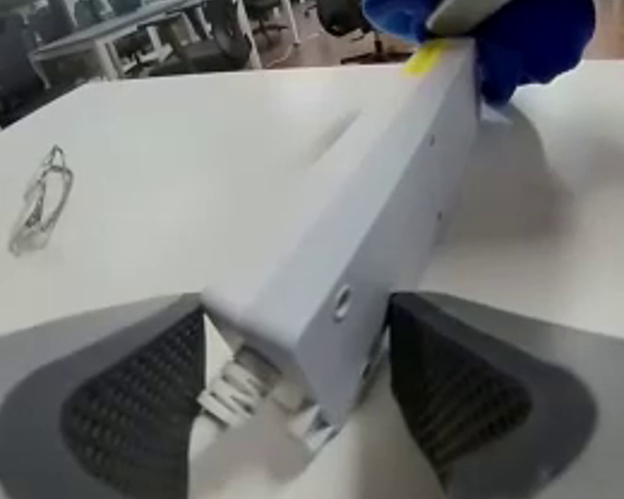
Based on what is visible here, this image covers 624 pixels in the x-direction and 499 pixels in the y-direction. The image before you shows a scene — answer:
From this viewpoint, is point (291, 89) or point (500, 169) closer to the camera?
point (500, 169)

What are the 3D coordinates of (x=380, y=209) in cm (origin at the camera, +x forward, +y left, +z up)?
(9.7, -1.8, 1.0)

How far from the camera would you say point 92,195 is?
24.9 cm

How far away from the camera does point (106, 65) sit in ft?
5.653

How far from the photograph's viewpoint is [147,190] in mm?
239

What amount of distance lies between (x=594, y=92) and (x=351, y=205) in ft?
0.745

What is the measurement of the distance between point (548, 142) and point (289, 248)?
0.568 feet

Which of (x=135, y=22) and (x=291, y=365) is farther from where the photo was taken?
(x=135, y=22)

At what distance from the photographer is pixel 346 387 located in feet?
0.350

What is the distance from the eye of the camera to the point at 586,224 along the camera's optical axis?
140 mm

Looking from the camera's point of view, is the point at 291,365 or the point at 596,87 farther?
the point at 596,87

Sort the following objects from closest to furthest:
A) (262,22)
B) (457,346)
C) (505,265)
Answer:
(457,346), (505,265), (262,22)

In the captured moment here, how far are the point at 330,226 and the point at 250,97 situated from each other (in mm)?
274

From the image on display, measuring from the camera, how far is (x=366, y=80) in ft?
0.951

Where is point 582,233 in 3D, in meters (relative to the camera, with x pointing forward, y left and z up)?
(0.138, -0.113, -0.001)

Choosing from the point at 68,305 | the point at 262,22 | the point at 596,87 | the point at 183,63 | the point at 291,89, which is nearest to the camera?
the point at 68,305

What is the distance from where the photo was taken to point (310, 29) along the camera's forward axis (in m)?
3.313

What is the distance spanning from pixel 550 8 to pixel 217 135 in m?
0.248

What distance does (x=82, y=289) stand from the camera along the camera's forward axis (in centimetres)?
18.0

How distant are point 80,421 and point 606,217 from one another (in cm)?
18.8

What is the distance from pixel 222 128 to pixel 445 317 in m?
0.254

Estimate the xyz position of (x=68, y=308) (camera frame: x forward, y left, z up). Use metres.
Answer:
(0.173, 0.123, -0.038)

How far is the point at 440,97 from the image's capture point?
0.384 feet
